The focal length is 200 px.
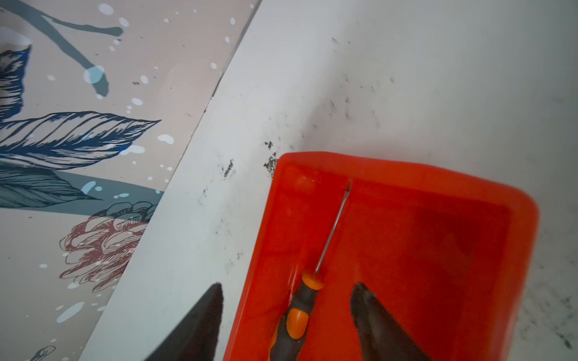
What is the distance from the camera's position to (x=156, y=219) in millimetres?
407

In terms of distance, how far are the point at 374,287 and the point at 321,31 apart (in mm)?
254

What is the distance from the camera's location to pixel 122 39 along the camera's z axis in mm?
302

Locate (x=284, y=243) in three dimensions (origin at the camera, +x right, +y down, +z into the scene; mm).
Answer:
(-3, 50, 165)

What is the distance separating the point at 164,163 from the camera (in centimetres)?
42.8

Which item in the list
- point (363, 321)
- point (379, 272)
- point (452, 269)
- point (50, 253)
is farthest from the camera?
point (50, 253)

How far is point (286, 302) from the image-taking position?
0.182m

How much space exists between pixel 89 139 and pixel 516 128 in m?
0.524

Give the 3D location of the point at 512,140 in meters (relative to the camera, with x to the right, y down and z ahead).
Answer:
(0.136, -0.021, 0.123)

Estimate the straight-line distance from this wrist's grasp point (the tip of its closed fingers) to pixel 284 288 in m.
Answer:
0.091

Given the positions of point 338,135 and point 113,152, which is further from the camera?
point 113,152

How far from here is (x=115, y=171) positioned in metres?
0.388

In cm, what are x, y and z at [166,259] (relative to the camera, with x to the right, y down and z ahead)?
(-21.1, 13.3, 35.1)

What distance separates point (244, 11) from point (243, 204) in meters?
0.328

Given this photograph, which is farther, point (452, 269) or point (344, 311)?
point (344, 311)

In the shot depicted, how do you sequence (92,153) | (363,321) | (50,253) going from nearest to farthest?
(363,321)
(92,153)
(50,253)

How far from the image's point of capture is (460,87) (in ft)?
0.473

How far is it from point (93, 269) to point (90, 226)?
0.405 feet

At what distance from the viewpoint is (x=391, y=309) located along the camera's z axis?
143 millimetres

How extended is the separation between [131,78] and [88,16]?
3.07 inches

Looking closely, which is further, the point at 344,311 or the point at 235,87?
the point at 235,87

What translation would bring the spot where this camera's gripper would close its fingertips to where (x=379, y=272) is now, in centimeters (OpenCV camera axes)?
(6.9, 1.6, 5.7)

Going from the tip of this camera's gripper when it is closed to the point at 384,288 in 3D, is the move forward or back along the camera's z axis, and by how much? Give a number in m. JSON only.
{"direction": "forward", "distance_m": 0.053}

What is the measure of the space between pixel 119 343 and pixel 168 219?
10.29 inches

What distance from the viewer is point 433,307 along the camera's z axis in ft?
0.424

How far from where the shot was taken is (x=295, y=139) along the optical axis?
229 mm

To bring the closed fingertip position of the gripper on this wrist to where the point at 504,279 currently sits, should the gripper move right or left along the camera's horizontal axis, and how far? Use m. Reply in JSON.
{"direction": "right", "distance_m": 0.083}
